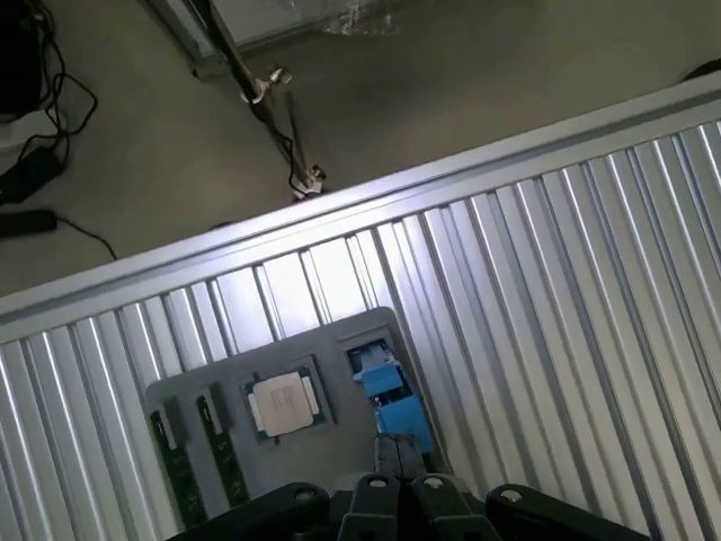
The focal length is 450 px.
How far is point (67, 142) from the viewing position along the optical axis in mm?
1208

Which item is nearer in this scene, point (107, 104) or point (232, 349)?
point (232, 349)

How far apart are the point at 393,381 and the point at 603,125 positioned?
30.4 centimetres

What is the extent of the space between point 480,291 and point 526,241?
0.183 feet

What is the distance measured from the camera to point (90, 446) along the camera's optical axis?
350 millimetres

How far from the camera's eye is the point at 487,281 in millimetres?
357

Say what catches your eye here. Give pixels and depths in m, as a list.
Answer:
- square silver chip [285, 402]: 0.335 m
- disk [385, 389]: 0.194 m
- ribbed metal bench [541, 283]: 0.357 m

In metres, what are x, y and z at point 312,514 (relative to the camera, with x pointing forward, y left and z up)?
(0.100, 0.011, -0.054)

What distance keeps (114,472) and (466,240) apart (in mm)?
337

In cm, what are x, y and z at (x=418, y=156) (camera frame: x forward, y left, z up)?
(119.5, -15.9, 32.3)

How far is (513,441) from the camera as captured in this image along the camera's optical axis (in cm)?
34.9

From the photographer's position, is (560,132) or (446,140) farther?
(446,140)

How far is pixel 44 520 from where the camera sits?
347mm

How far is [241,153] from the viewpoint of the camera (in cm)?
121.8

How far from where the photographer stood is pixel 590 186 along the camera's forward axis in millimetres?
367

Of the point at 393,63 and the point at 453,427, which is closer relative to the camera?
the point at 453,427

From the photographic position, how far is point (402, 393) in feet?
0.657

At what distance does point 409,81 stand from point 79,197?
96.2 cm
